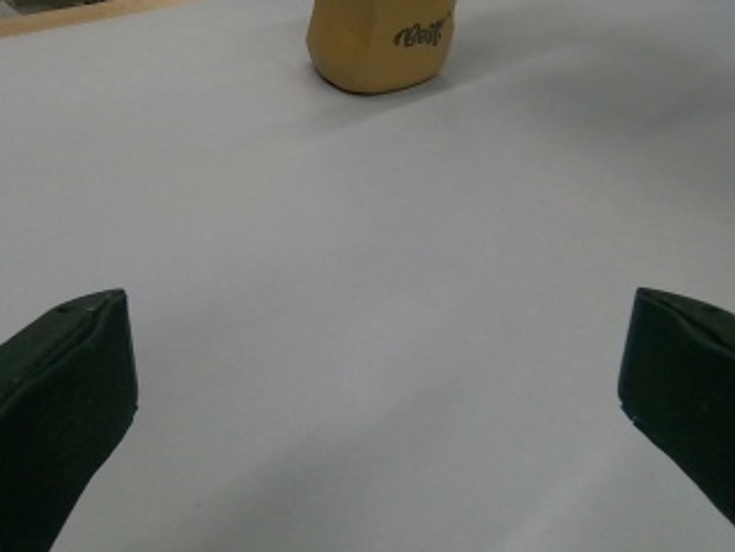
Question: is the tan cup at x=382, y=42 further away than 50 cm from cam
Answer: no

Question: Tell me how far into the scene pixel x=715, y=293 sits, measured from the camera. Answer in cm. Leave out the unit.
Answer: 20.5

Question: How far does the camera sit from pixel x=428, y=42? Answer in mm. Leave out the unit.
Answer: 278

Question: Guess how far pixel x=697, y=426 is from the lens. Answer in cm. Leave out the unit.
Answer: 7.8

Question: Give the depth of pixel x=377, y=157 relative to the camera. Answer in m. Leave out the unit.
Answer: 0.246

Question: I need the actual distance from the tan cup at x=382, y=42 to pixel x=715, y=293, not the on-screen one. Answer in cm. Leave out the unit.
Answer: 19.1

